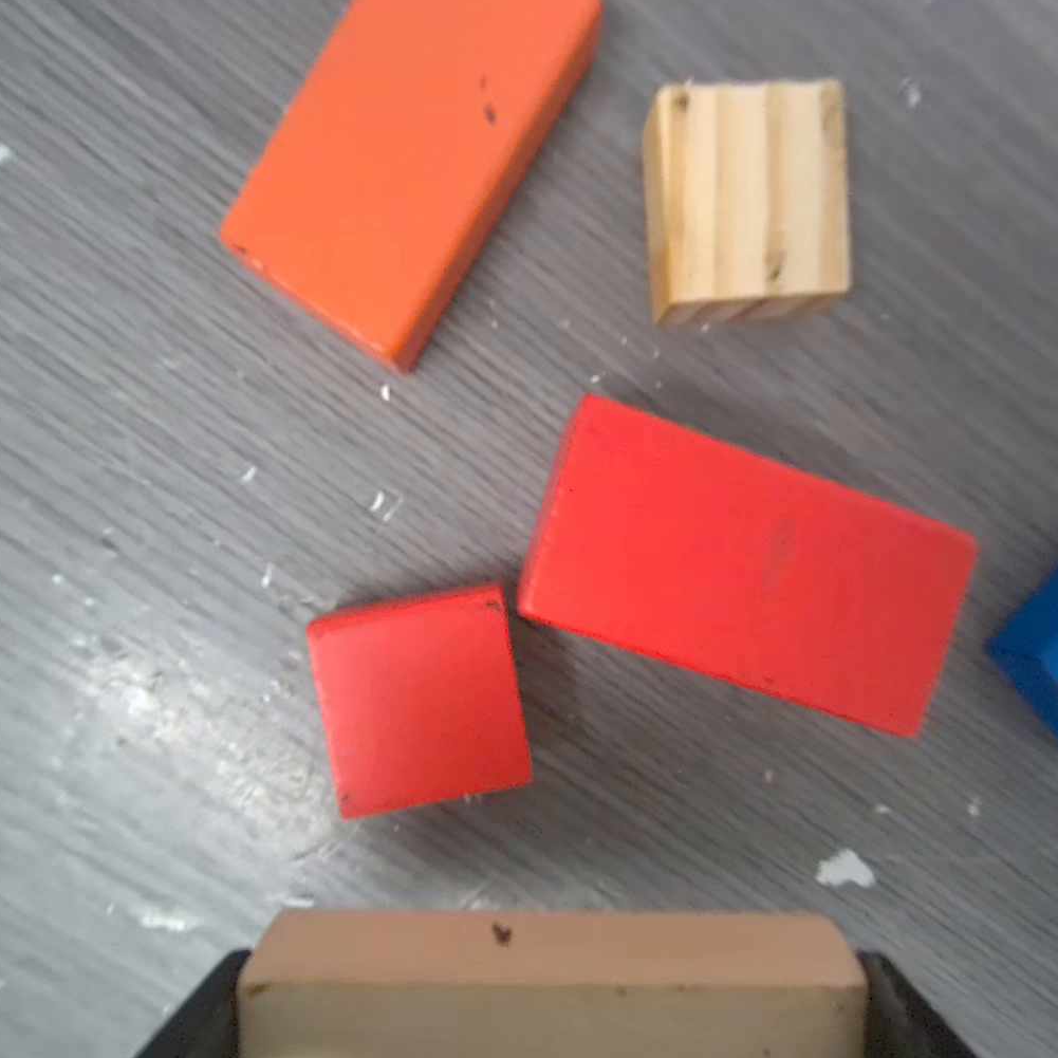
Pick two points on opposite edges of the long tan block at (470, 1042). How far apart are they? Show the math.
Physical size ≈ 7.1 cm
Opposite edges: (240, 1042), (861, 1042)
Apparent size = 861 − 240 = 621 px
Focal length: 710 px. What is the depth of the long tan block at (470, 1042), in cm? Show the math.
Distance = focal length × physical size / apparent size = 710 × 7.1 / 621 = 8.1 cm
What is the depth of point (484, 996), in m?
0.079
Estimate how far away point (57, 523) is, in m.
0.117
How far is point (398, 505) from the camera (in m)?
0.121
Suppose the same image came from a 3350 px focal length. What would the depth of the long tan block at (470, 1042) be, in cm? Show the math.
Distance = focal length × physical size / apparent size = 3350 × 7.1 / 621 = 38.3 cm
